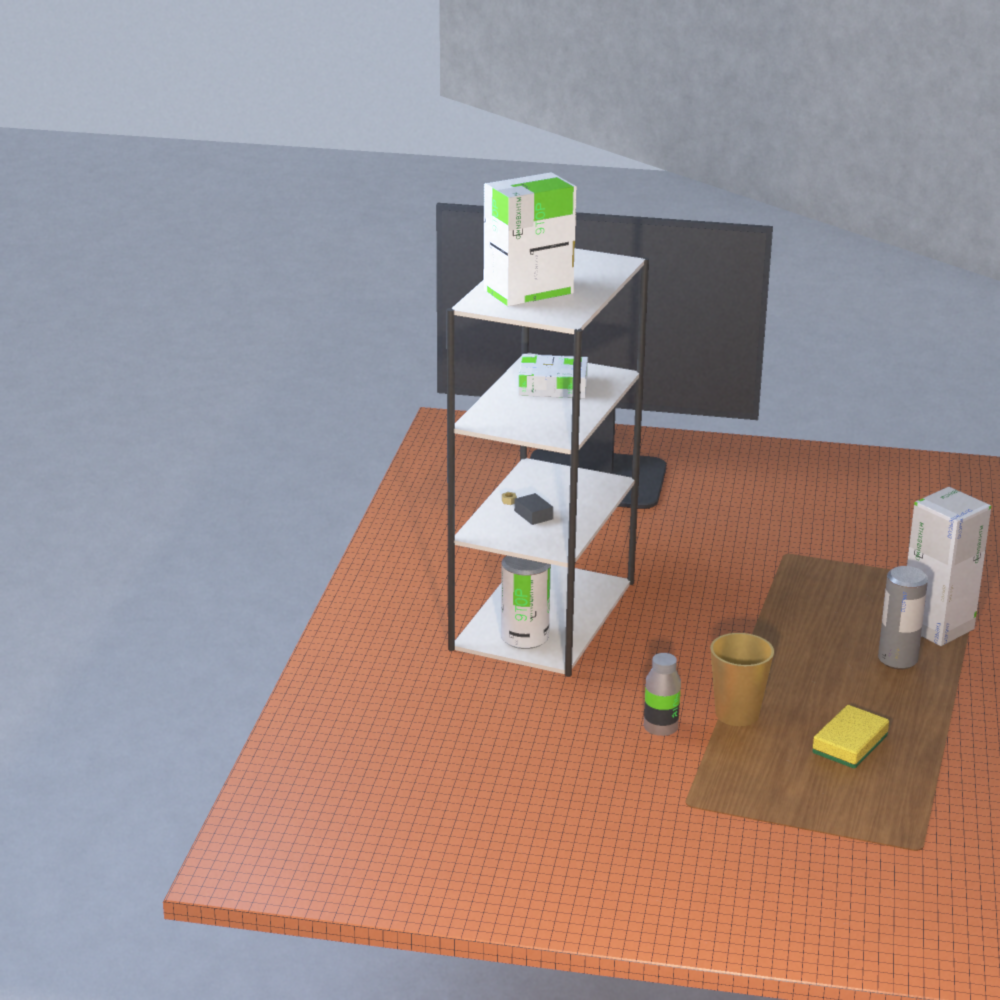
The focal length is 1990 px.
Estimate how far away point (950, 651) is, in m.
2.713
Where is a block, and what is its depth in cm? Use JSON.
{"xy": [533, 508], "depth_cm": 267.1}
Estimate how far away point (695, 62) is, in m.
6.806
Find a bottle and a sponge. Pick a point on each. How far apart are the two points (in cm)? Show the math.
Bottle: pixel (662, 696), depth ≈ 250.3 cm
Sponge: pixel (850, 736), depth ≈ 248.6 cm
Offset in the image plane ≈ 23.8 cm
Depth offset = 250.3 - 248.6 = 1.7 cm
Straight-line distance = sqrt(offset in the image plane^2 + depth offset^2) = sqrt(23.8^2 + 1.7^2) = 23.9 cm
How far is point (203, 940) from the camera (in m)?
3.378
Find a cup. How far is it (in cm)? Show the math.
Location: (740, 676)
Opposite edges: (742, 633), (742, 725)
Size in the image = 725 - 633 = 92 px
Actual size ≈ 11.8 cm
Distance from the camera = focal length * actual size / size in the image = 1990 * 11.8 / 92 = 255.2 cm
